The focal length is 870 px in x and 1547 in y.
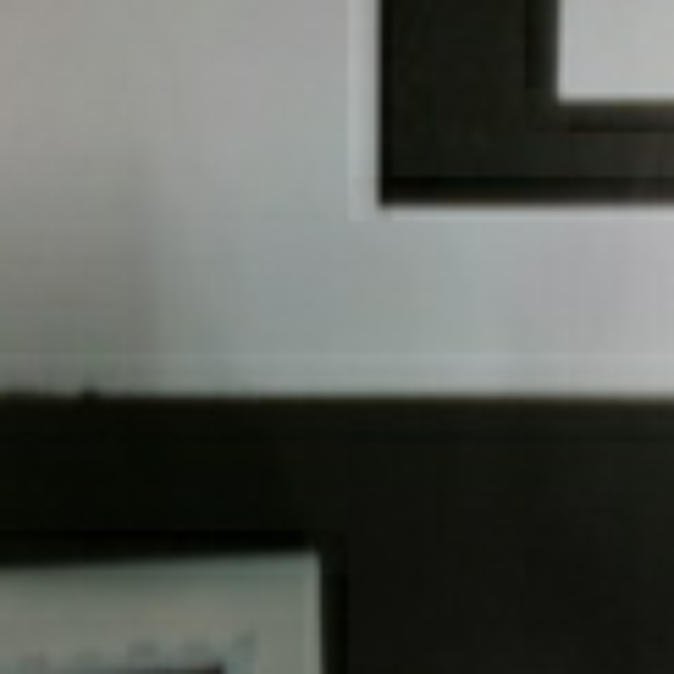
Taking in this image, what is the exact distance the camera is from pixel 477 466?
0.09 metres

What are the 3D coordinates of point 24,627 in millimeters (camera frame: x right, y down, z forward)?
(-27, 14, 75)

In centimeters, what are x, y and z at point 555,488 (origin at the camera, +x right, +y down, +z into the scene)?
(2.3, 0.9, 9.2)

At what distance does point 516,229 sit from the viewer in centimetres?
8.9

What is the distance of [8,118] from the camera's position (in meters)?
0.09

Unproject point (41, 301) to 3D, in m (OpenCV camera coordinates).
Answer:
(-0.030, -0.002, 0.090)

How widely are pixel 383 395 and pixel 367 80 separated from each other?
0.02 meters

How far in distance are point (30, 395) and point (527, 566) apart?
0.174ft

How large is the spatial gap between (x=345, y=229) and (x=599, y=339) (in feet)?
0.09

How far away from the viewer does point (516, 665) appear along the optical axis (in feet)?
0.31

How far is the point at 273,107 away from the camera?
0.09 meters

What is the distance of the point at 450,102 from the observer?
0.09 metres

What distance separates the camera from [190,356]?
9.0 cm

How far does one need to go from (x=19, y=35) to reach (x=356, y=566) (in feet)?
0.15

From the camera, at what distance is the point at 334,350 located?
9.0cm

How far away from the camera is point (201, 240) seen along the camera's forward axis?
0.09m

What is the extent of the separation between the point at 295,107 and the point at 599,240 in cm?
3.2
